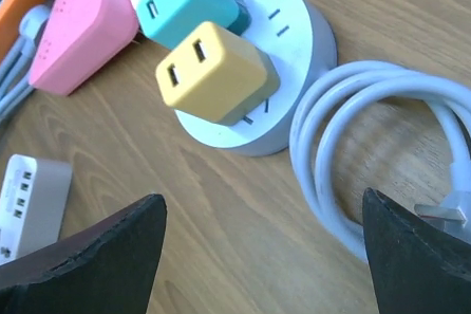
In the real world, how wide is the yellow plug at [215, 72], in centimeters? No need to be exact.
Just about 5 centimeters.
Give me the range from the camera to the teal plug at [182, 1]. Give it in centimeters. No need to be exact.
The camera is 20 centimeters from the teal plug at [182, 1].
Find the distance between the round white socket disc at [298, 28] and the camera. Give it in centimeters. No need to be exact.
21 centimeters, roughly.
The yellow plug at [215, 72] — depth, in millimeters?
Roughly 180 millimeters.
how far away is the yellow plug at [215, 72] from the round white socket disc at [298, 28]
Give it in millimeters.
About 55 millimeters apart.
